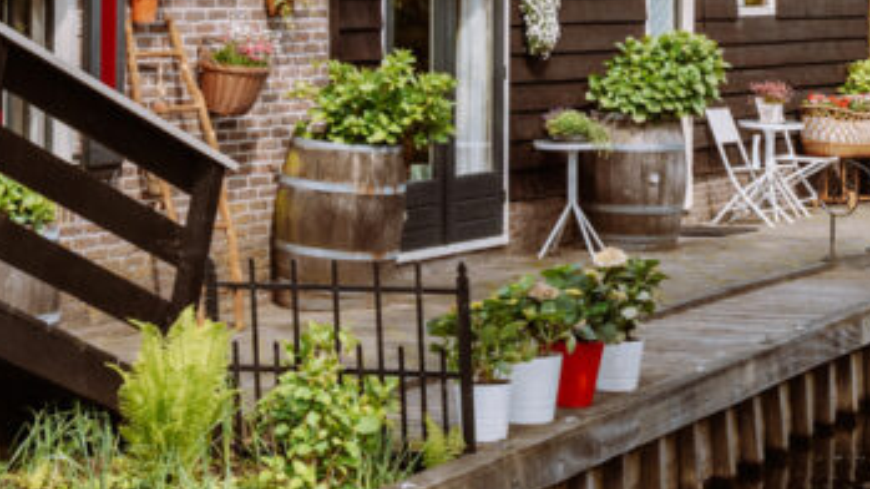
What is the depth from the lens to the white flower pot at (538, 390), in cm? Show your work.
Edge pixels: (536, 355), (536, 426)
Real size parallel to the image plane ≈ 32.5 cm
Size in pixels = 426 − 355 = 71 px
Focal length ≈ 2310 px
Distance from the camera = focal length × real size / size in pixels = 2310 × 32.5 / 71 = 1057.4 cm
